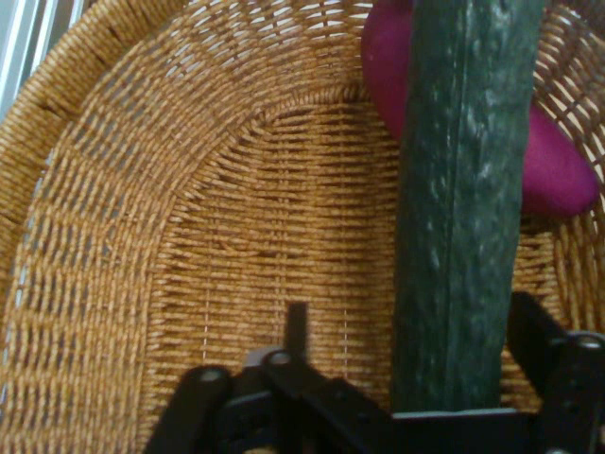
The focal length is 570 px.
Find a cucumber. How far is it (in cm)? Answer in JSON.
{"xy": [474, 47], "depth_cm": 16.7}
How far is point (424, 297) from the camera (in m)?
0.17
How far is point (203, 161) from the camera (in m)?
0.28
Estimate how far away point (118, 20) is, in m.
0.23
